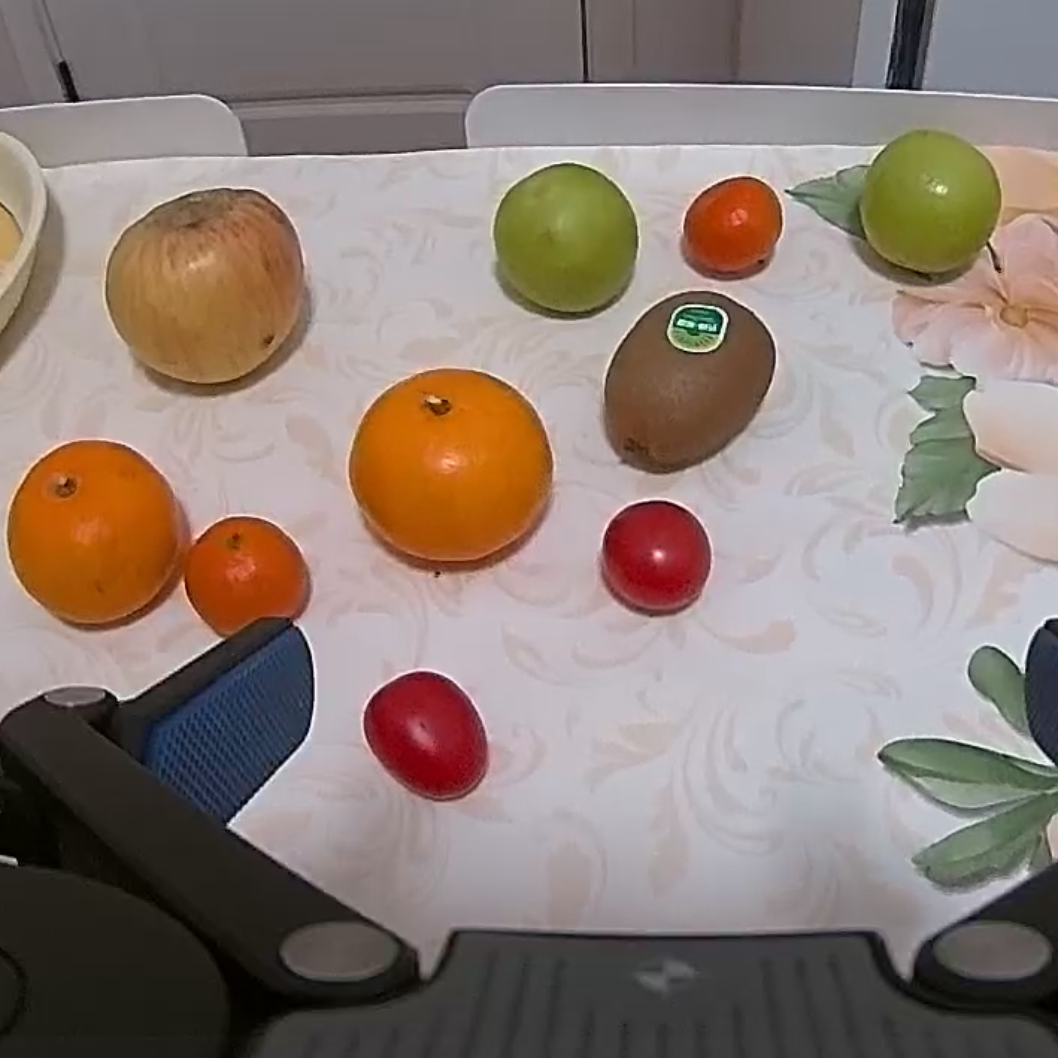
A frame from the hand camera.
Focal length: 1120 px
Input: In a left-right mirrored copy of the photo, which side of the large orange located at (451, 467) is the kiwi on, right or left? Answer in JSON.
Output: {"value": "left"}
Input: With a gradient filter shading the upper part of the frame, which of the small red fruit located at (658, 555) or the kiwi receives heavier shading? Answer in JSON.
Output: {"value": "the kiwi"}
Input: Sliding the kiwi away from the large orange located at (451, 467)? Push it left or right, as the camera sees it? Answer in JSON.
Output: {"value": "right"}
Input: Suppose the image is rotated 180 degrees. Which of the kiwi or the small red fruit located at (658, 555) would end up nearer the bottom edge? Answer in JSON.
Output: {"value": "the kiwi"}
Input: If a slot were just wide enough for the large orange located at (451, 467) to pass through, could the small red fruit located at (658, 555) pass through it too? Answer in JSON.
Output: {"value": "yes"}
